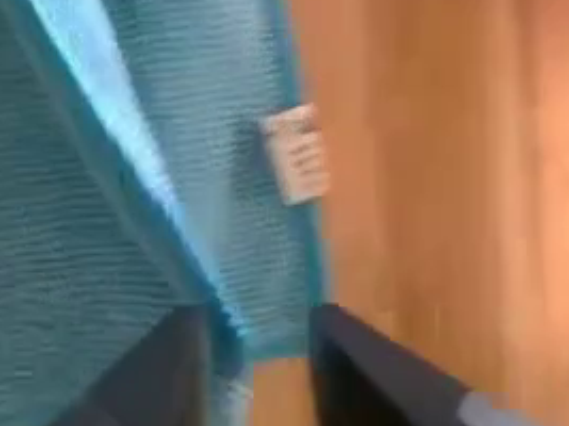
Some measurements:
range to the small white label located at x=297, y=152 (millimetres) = 169
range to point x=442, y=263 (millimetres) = 188
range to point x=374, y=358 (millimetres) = 86
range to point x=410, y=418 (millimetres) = 71
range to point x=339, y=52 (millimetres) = 171
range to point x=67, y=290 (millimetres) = 146
